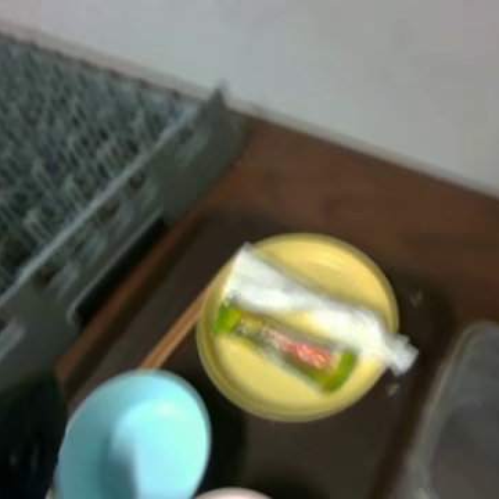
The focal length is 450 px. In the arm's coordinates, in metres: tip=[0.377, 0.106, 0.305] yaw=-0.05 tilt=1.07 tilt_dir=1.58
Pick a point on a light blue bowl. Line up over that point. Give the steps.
Light blue bowl: at (133, 456)
Spot straight below the gripper: below the image
Gap right in the image ≈ -0.161 m
Gap up in the image ≈ 0.055 m
Image right, in the arm's axes = (cos(yaw), sin(yaw)) = (cos(-0.05), sin(-0.05)) = (0.999, -0.050)
Image up, in the arm's axes = (-sin(yaw), cos(yaw)) = (0.050, 0.999)
Move = gap right · image right + gap up · image up = -0.161 · (0.999, -0.050) + 0.055 · (0.050, 0.999) = (-0.158, 0.063) m
Goal = tip + move = (0.377, 0.106) + (-0.158, 0.063) = (0.219, 0.169) m
Distance to move = √((-0.158)² + 0.063²) = 0.170 m
Lined up to begin with (within 0.02 m)? 0.170 ≥ 0.02, so no
